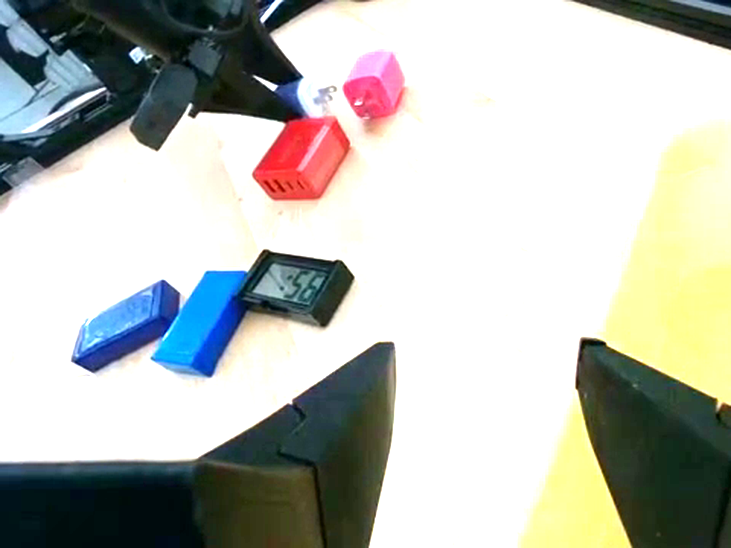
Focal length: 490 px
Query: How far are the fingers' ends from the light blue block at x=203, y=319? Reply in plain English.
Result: approx 21.6 centimeters
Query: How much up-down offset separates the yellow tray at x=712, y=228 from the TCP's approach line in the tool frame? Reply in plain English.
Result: That's 0.6 centimeters up, gripper frame.
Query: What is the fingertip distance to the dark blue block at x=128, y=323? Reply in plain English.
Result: The dark blue block at x=128, y=323 is 26.9 centimeters away.
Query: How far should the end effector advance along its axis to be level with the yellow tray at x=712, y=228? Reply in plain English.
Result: Something like 9.2 centimeters.
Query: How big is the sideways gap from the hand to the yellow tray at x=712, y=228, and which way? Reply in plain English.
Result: Looks like 9.8 centimeters to the right.
